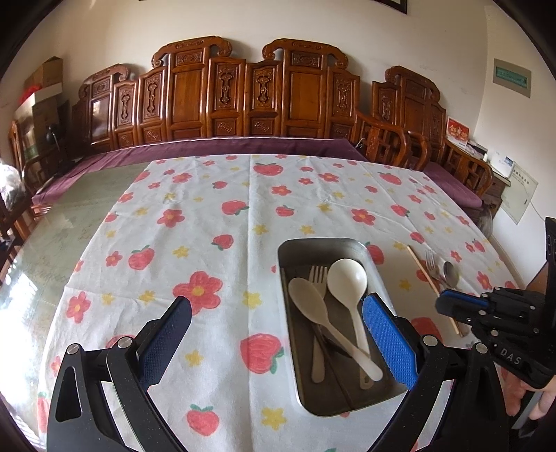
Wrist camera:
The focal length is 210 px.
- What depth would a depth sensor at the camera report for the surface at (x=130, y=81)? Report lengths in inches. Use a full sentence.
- Looking through the camera, the surface at (x=130, y=81) is about 34.3 inches away.
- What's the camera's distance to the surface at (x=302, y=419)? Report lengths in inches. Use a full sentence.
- The surface at (x=302, y=419) lies at roughly 6.2 inches from the camera.
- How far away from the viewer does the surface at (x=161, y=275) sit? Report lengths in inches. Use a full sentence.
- The surface at (x=161, y=275) appears at a camera distance of 11.1 inches.
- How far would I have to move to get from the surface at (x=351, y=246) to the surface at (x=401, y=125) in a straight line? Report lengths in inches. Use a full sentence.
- As the crow flies, the surface at (x=351, y=246) to the surface at (x=401, y=125) is 55.1 inches.
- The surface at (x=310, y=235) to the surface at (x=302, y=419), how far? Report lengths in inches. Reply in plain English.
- Straight-line distance, the surface at (x=310, y=235) to the surface at (x=302, y=419): 11.2 inches.
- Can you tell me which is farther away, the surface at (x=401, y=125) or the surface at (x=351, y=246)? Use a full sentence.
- Of the surface at (x=401, y=125) and the surface at (x=351, y=246), the one farther from the camera is the surface at (x=401, y=125).
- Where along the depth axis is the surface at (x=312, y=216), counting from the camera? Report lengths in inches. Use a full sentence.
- The surface at (x=312, y=216) has a depth from the camera of 16.1 inches.
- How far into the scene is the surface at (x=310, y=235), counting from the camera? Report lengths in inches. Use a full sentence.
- The camera sees the surface at (x=310, y=235) at a depth of 14.5 inches.
